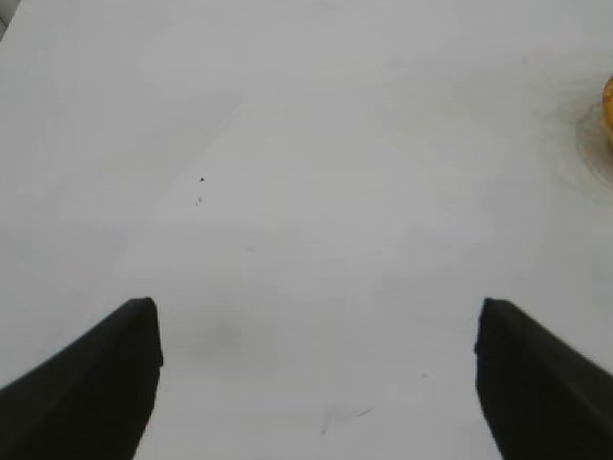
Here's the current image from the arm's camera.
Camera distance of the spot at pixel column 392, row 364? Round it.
14 in
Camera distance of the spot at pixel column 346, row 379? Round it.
13 in
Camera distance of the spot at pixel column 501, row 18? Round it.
21 in
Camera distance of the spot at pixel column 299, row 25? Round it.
21 in
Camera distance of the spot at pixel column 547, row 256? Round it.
15 in
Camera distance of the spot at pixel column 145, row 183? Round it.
17 in
